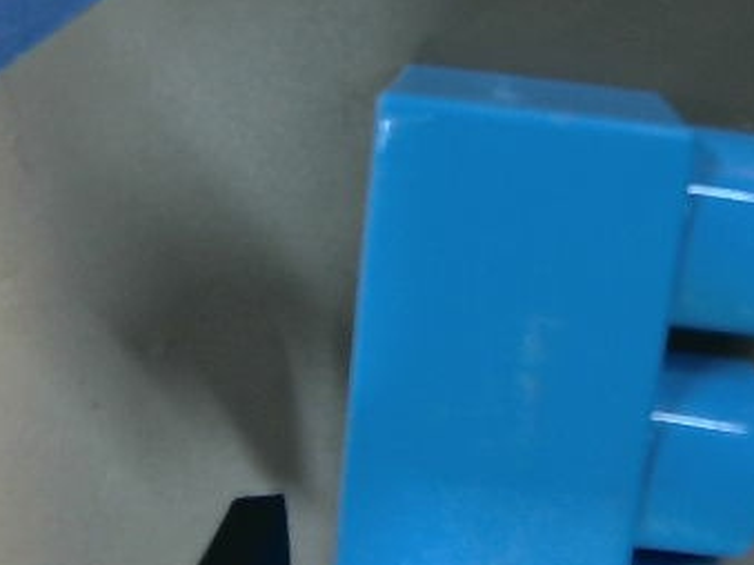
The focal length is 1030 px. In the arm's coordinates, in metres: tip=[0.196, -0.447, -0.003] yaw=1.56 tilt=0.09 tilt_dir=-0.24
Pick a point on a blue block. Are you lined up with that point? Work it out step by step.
Blue block: pixel (552, 223)
Going straight down, the gripper lands at: (601, 508)
Offset right in the image ≈ -0.008 m
Offset up in the image ≈ 0.055 m
Image right, in the arm's axes = (cos(yaw), sin(yaw)) = (cos(1.56), sin(1.56)) = (0.011, 1.000)
Image up, in the arm's axes = (-sin(yaw), cos(yaw)) = (-1.000, 0.011)
Move = offset right × image right + offset up × image up = -0.008 × (0.011, 1.000) + 0.055 × (-1.000, 0.011) = (-0.055, -0.007) m
Target = tip + move = (0.196, -0.447) + (-0.055, -0.007) = (0.141, -0.454) m
Length of the move = √((-0.055)² + (-0.007)²) = 0.055 m
Lined up (within 0.02 m)? 0.055 ≥ 0.02, so no
